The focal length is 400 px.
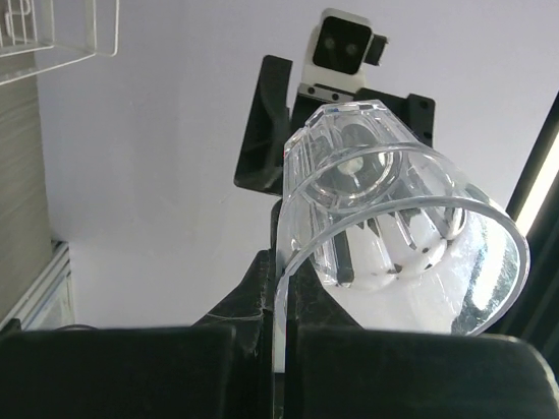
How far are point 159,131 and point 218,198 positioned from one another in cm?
17.0

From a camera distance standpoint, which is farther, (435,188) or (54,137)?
(54,137)

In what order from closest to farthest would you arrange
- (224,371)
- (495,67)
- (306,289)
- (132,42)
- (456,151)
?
(224,371) → (306,289) → (132,42) → (495,67) → (456,151)

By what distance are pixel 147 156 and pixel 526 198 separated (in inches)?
87.07

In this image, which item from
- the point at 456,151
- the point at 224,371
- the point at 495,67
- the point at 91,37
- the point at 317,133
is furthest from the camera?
the point at 456,151

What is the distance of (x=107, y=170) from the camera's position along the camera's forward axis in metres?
0.757

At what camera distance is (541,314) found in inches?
79.03

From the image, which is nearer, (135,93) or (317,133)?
(317,133)

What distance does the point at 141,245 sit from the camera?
2.741 ft

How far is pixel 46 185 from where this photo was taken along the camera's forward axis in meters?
0.762

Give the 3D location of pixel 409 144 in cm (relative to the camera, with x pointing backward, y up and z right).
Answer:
(-13.2, 2.1, 4.3)

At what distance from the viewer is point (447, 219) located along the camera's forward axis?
0.493 feet

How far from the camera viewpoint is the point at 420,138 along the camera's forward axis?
0.938 feet

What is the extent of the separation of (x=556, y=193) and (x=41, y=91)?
2.327 m

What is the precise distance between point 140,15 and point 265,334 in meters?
0.701

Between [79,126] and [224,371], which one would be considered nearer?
[224,371]

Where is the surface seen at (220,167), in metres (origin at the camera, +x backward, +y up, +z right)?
(-0.770, 0.081, -0.113)

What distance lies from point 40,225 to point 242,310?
73.3 cm

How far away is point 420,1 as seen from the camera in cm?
65.9

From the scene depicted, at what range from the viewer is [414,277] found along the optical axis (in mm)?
162

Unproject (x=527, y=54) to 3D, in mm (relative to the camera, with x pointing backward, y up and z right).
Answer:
(-706, 281, 449)

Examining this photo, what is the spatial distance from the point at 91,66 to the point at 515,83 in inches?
29.96

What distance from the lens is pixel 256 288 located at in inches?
4.02
